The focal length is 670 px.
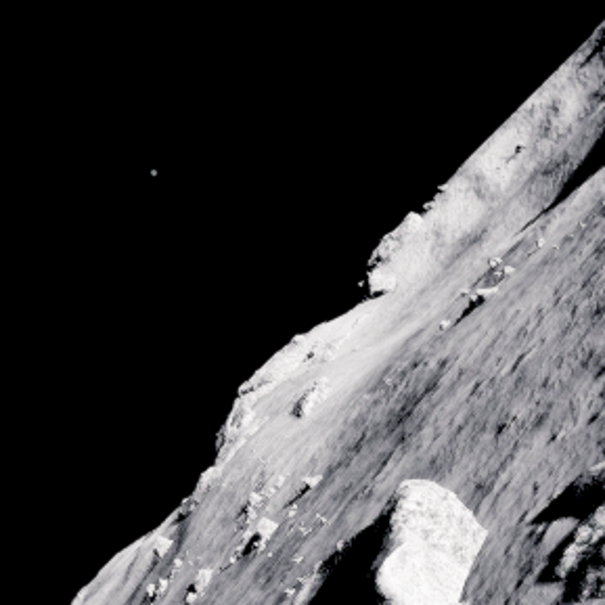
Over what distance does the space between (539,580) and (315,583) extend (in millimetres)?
9240

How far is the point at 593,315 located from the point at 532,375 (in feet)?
9.96

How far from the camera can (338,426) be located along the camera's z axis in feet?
238

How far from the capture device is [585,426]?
18.3 m

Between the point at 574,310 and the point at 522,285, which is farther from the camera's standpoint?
the point at 522,285

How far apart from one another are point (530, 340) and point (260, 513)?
38.8 m

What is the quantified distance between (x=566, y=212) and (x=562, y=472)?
62833 mm

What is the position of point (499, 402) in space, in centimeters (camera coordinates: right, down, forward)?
(758, 430, 2816)

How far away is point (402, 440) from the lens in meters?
38.2

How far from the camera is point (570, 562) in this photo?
11612 mm

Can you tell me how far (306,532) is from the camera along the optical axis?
37.6 m

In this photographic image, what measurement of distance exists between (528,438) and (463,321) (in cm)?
4508

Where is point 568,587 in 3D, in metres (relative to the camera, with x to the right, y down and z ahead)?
(4.28, 4.71, 11.11)

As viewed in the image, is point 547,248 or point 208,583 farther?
point 547,248

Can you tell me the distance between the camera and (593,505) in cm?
1306

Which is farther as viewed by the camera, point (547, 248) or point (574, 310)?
point (547, 248)

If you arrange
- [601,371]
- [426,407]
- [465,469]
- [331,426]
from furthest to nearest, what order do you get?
1. [331,426]
2. [426,407]
3. [465,469]
4. [601,371]

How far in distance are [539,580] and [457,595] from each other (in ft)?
8.15

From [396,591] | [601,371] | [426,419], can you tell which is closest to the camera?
[396,591]

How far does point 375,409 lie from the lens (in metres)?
62.9

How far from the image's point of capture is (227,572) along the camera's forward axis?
52313mm

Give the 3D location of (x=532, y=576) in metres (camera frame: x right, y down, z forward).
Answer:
(4.15, 5.08, 12.38)

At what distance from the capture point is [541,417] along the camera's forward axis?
73.5 ft
